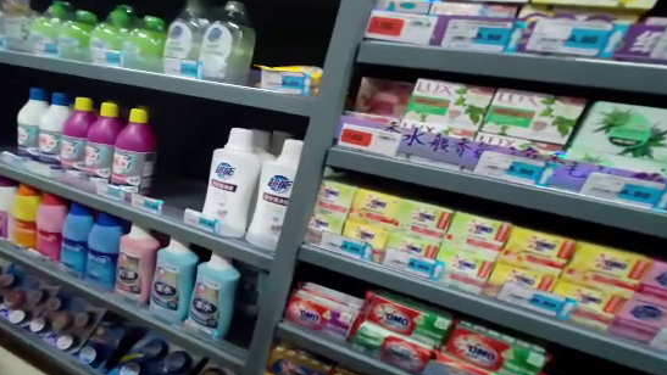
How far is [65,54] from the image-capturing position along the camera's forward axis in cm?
66.3

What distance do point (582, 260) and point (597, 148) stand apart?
17.6 centimetres

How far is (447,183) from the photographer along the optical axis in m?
0.496

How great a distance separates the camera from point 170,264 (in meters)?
0.723

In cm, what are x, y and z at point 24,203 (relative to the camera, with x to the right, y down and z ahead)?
(-74.9, 5.4, 86.8)

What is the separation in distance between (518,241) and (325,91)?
34.9cm

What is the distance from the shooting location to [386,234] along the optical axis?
542 millimetres

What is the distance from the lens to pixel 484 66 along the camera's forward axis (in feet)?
1.460

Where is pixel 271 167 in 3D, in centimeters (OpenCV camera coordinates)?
(-10.0, -4.2, 60.2)

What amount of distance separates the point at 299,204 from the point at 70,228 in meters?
0.608

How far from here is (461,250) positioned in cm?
51.4

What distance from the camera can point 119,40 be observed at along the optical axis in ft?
2.095

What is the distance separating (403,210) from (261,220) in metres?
0.234

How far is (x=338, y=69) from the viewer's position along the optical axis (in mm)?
477

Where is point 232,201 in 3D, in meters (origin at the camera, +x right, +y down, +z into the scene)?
(-0.170, 0.033, 0.624)

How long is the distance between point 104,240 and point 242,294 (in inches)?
13.16

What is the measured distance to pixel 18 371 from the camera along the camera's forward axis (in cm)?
97.0

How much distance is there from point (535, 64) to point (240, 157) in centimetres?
42.3
